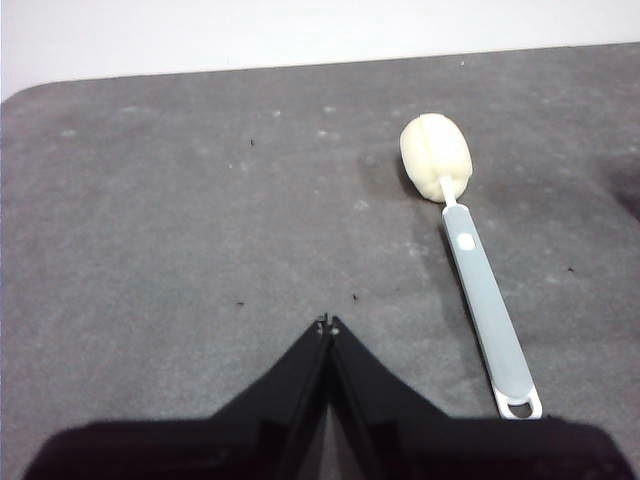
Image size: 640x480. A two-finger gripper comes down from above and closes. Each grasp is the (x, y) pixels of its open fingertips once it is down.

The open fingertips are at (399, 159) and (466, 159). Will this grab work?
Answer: No

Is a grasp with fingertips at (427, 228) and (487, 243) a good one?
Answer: Yes

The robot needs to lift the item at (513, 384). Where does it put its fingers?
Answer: [[421, 219], [472, 215]]

